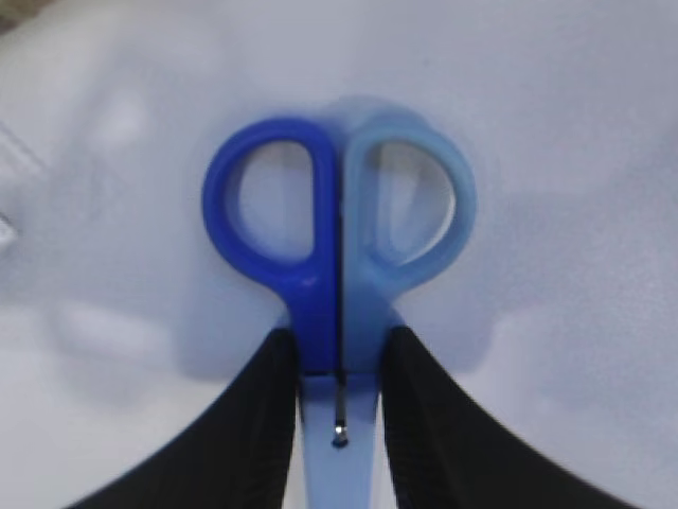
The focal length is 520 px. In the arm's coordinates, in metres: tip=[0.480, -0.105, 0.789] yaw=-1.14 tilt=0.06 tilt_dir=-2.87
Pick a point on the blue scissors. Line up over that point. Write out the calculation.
Blue scissors: at (337, 249)
Where the gripper would land: (336, 343)
Gap right in the image ~ 0.000 m
Gap up in the image ~ 0.027 m
Image right, in the arm's axes = (cos(yaw), sin(yaw)) = (cos(-1.14), sin(-1.14)) = (0.418, -0.909)
Image up, in the arm's axes = (-sin(yaw), cos(yaw)) = (0.909, 0.418)
Move = gap right * image right + gap up * image up = 0.000 * (0.418, -0.909) + 0.027 * (0.909, 0.418) = (0.025, 0.011) m
New position = tip + move = (0.480, -0.105) + (0.025, 0.011) = (0.505, -0.094) m
Length of the move = sqrt(0.025**2 + 0.011**2) = 0.027 m
Lined up already (within 0.02 m)? 0.027 >= 0.02, so no
